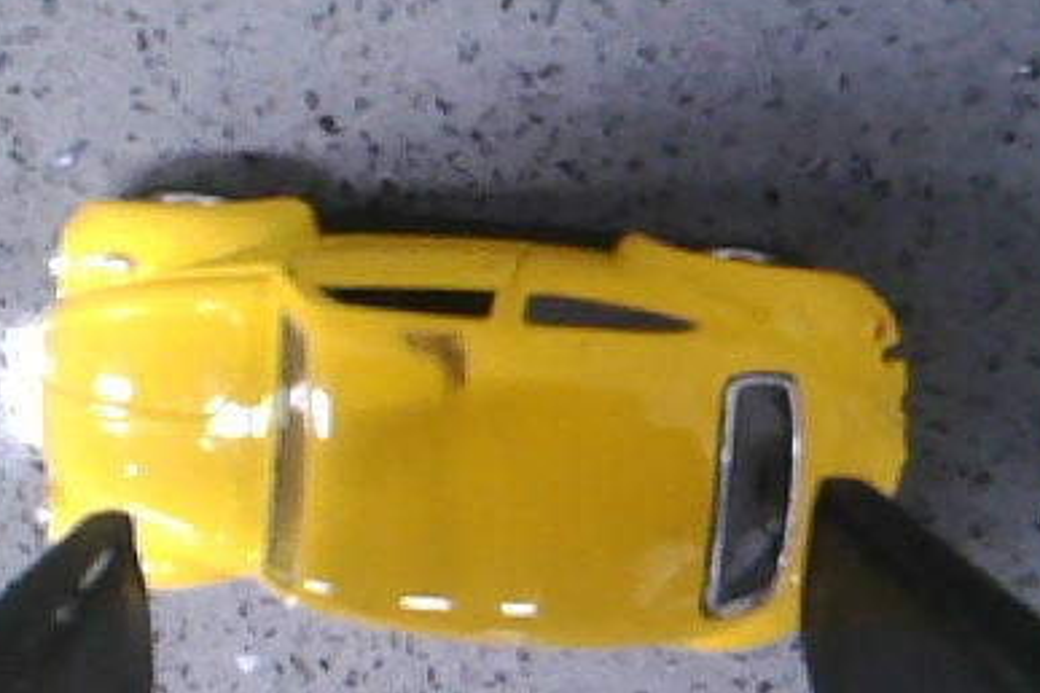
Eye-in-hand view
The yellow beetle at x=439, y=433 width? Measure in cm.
4.5cm
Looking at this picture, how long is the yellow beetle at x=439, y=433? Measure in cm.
9.9cm
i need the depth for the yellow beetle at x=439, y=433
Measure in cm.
13.7cm
